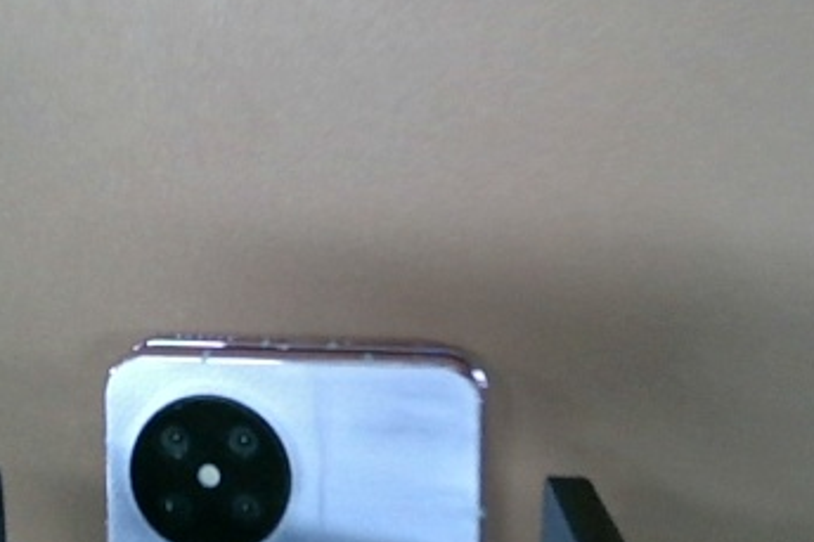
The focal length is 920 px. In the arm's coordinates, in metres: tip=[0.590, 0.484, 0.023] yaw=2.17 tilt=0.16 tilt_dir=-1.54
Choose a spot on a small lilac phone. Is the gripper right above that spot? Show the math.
Small lilac phone: pixel (296, 540)
Going straight down, the gripper lands at: (292, 476)
Error right in the picture ≈ 0.000 m
Error up in the picture ≈ -0.012 m
Picture right, in the arm's axes = (cos(yaw), sin(yaw)) = (cos(2.17), sin(2.17)) = (-0.564, 0.826)
Picture up, in the arm's axes = (-sin(yaw), cos(yaw)) = (-0.826, -0.564)
Move = error right × picture right + error up × picture up = 0.000 × (-0.564, 0.826) + (-0.012) × (-0.826, -0.564) = (0.010, 0.007) m
Target = tip + move = (0.590, 0.484) + (0.010, 0.007) = (0.600, 0.491) m
Length of the move = √(0.010² + 0.007²) = 0.012 m
Lined up (within 0.02 m)? 0.012 < 0.02, so yes
